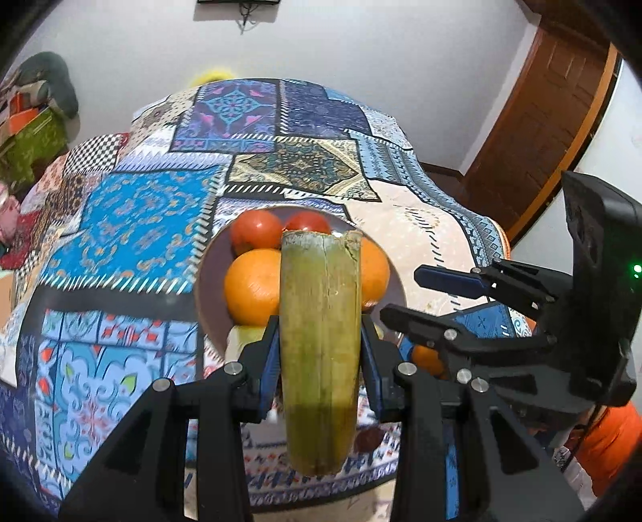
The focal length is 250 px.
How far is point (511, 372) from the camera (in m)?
0.078
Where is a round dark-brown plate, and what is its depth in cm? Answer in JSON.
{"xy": [215, 319], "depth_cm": 17.4}
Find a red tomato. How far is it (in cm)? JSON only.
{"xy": [255, 229], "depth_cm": 20.0}
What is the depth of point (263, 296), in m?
0.164
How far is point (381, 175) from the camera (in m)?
0.457
